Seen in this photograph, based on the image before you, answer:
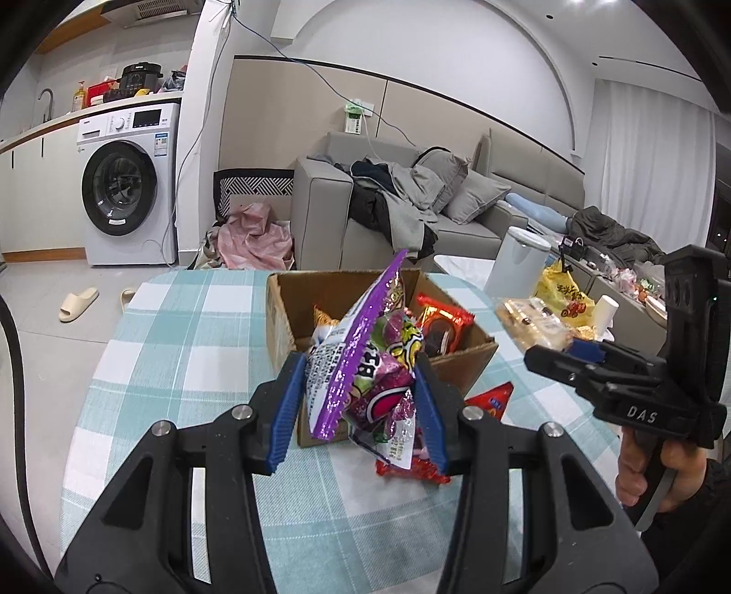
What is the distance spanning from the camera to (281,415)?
7.9 cm

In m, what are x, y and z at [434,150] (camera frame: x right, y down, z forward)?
(0.651, -1.166, 2.142)

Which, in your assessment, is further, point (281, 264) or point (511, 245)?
point (281, 264)

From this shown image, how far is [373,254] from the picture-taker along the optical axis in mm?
1770

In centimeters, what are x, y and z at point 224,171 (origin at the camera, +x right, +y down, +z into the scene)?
(-113.9, -98.6, 205.6)

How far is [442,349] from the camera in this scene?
0.36 meters

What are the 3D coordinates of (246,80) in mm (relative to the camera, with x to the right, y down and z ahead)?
(-903, -1673, 1691)

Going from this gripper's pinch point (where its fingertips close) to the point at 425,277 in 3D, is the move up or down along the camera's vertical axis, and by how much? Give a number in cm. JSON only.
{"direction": "up", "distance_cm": 5.2}

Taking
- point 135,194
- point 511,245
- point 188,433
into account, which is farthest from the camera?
point 135,194

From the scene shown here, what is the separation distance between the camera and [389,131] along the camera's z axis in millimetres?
2254

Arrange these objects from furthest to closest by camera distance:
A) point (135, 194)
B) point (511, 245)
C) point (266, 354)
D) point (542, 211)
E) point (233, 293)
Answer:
point (542, 211), point (135, 194), point (511, 245), point (233, 293), point (266, 354)

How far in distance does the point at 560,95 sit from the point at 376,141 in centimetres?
305.1

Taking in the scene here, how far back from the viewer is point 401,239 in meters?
1.54

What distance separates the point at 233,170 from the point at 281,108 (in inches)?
26.53

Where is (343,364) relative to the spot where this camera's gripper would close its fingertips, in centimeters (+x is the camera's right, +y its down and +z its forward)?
(-0.5, -0.7, -3.2)

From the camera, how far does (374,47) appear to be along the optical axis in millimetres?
1807

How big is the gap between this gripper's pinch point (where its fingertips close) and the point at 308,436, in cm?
22.9

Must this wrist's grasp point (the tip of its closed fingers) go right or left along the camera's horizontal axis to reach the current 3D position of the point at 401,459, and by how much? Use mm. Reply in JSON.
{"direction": "right", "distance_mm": 22}

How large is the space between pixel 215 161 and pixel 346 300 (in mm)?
2134

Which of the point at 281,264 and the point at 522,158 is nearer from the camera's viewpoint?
the point at 281,264

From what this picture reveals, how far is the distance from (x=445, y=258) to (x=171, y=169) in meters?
1.82

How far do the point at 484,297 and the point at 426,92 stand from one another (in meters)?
2.31

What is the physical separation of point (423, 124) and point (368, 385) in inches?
108.34

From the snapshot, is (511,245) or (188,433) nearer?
(188,433)

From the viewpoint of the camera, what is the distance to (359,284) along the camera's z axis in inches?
18.24

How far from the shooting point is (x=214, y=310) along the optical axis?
517 mm

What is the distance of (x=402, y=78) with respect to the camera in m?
2.02
